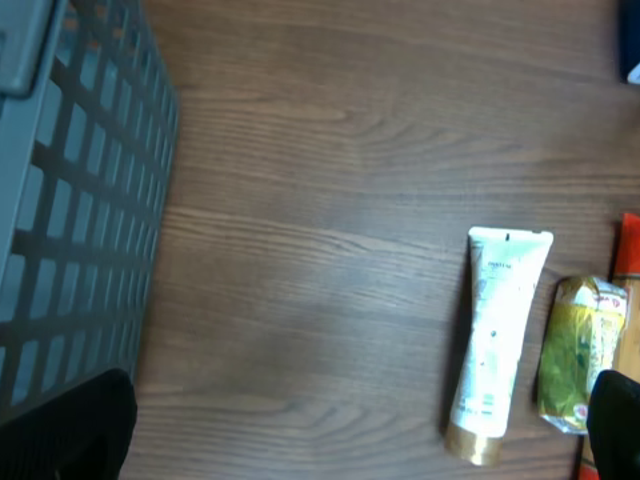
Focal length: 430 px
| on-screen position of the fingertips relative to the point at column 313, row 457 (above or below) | above |
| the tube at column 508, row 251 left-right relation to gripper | right |
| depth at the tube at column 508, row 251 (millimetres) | 396 |
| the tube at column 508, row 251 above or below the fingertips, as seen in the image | above |
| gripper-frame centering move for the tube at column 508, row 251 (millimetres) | 140 to the right and 111 down |
